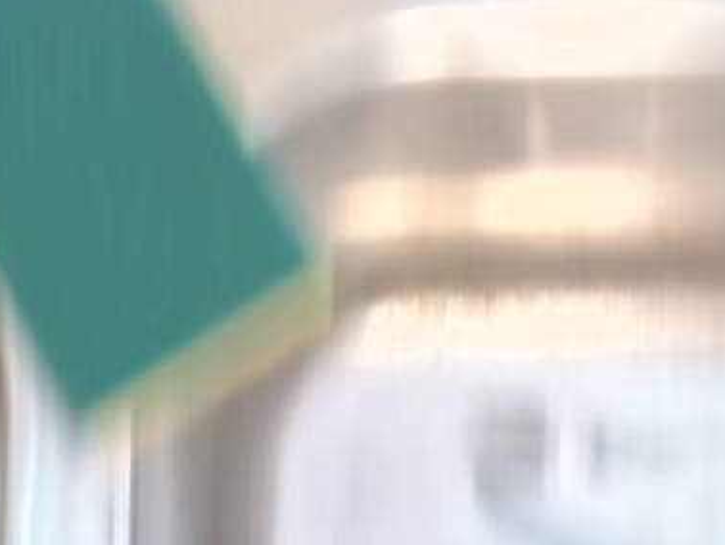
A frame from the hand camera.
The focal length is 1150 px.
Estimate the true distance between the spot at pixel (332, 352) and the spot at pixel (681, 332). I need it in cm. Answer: Approximately 14.3 cm.
